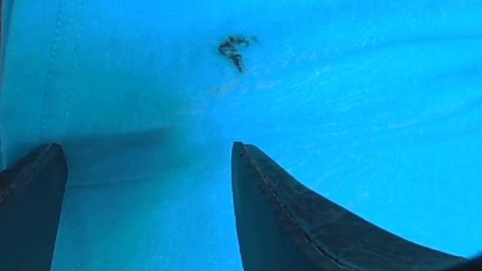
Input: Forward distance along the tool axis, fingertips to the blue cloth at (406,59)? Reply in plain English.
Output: Along where the gripper points, the separation between its tips and the blue cloth at (406,59) is 50 millimeters.
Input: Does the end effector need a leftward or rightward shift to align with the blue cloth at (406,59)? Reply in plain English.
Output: Measured against the claw, the blue cloth at (406,59) lies right.
